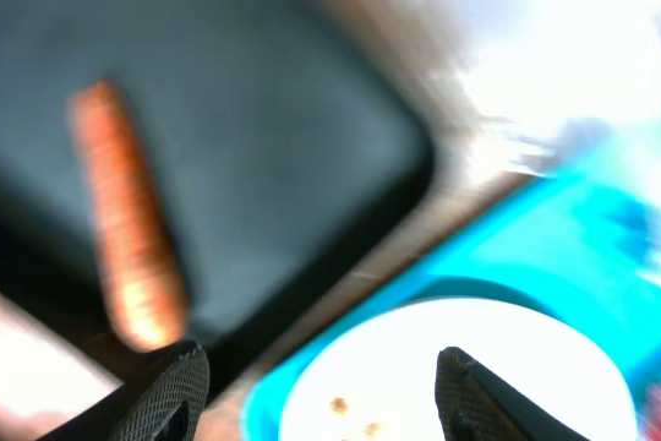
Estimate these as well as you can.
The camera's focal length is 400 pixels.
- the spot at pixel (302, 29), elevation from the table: 0.000 meters
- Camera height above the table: 0.190 meters
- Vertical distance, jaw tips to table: 0.111 meters
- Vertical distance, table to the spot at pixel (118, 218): 0.020 meters
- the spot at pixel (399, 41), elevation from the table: 0.000 meters
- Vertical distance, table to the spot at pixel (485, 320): 0.017 meters
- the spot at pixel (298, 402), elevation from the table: 0.017 meters
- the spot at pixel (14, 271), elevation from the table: 0.016 meters
